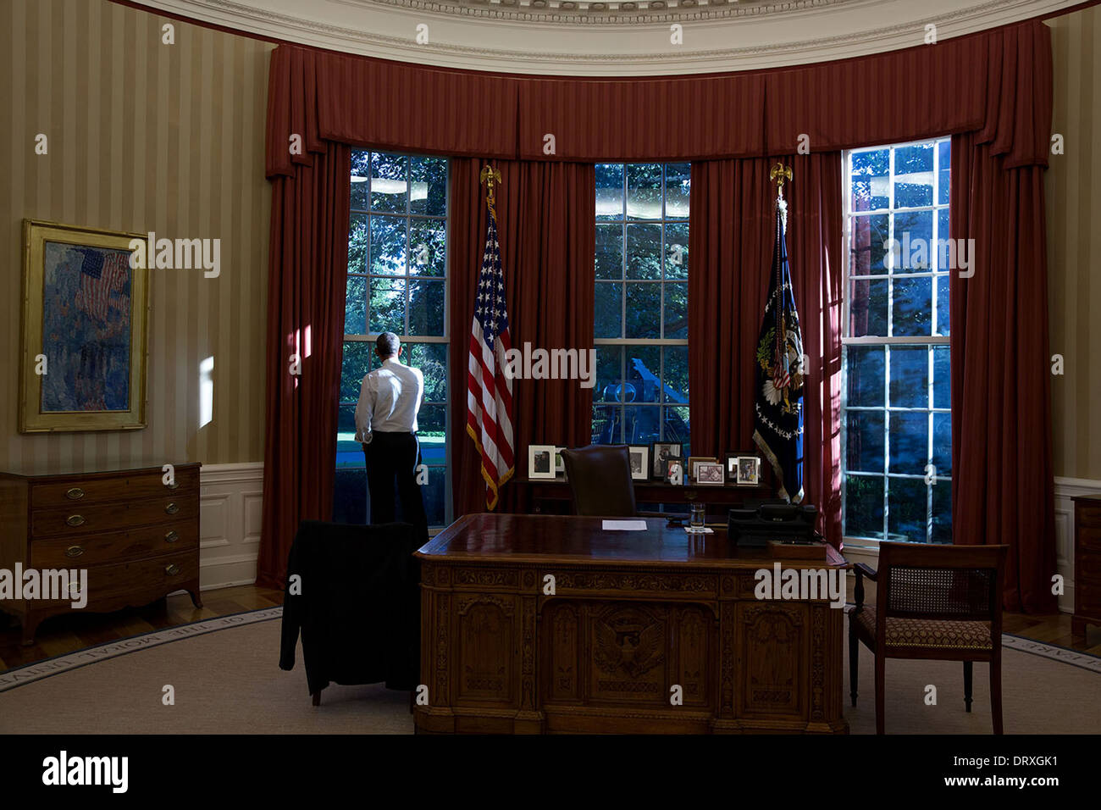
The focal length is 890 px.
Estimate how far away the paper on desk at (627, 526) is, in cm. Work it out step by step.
Edge pixels: (601, 525), (646, 525)
True size ≈ 22.1 cm
Size in pixels = 646 − 601 = 45 px
Depth = focal length × true size ÷ size in pixels = 890 × 22.1 ÷ 45 = 437.1 cm
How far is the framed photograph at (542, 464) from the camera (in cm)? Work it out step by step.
Edge pixels: (542, 445), (542, 479)
True size ≈ 24.2 cm
Size in pixels = 479 − 445 = 34 px
Depth = focal length × true size ÷ size in pixels = 890 × 24.2 ÷ 34 = 633.5 cm
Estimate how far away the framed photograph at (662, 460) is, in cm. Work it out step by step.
Edge pixels: (664, 441), (664, 478)
True size ≈ 26.1 cm
Size in pixels = 478 − 441 = 37 px
Depth = focal length × true size ÷ size in pixels = 890 × 26.1 ÷ 37 = 627.8 cm
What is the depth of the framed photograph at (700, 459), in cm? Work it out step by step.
Edge pixels: (687, 463), (717, 463)
True size ≈ 21.2 cm
Size in pixels = 717 − 687 = 30 px
Depth = focal length × true size ÷ size in pixels = 890 × 21.2 ÷ 30 = 628.9 cm
